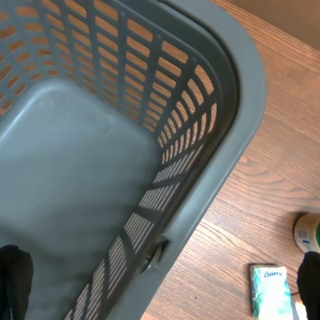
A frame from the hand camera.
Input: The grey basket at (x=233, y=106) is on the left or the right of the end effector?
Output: right
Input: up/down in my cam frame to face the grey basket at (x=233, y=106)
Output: up
